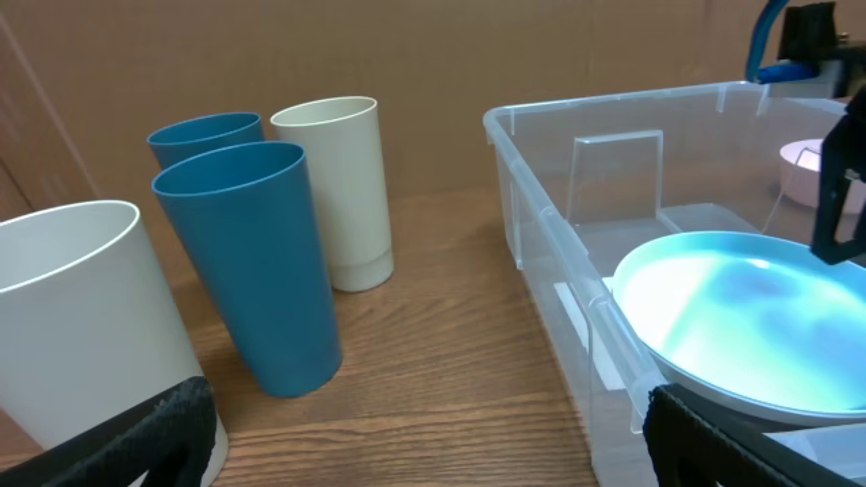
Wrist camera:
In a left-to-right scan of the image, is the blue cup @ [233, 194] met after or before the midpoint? before
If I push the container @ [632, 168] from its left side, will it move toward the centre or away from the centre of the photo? away from the centre
